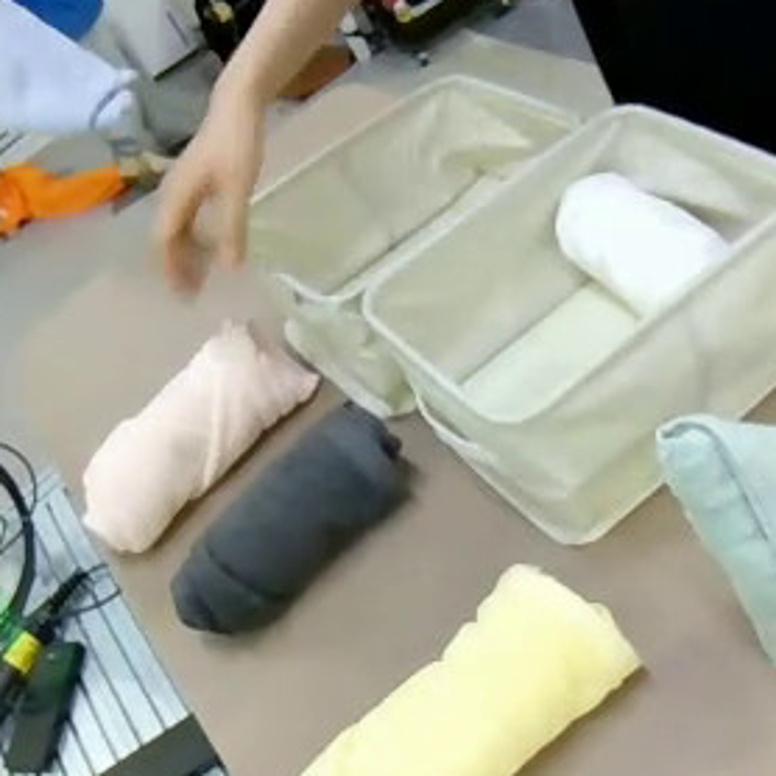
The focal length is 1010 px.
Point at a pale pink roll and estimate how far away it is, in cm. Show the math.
Pixel: (168, 453)
Edge pixels: (153, 400), (222, 473)
Span in the image = sqrt((222 - 153)^2 + (473 - 400)^2) = 100 px
Physical span: about 8.8 cm
Depth = focal length * physical span / span in the image = 1010 * 8.8 / 100 = 88.9 cm
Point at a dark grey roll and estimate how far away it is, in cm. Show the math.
Pixel: (336, 481)
Edge pixels: (184, 622), (389, 433)
Span in the image = sqrt((389 - 184)^2 + (622 - 433)^2) = 279 px
Physical span: about 21.2 cm
Depth = focal length * physical span / span in the image = 1010 * 21.2 / 279 = 76.7 cm
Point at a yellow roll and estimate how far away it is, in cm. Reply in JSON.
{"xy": [540, 657], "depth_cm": 58.9}
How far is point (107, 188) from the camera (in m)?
3.409
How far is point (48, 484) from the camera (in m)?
1.257
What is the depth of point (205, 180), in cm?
76.3
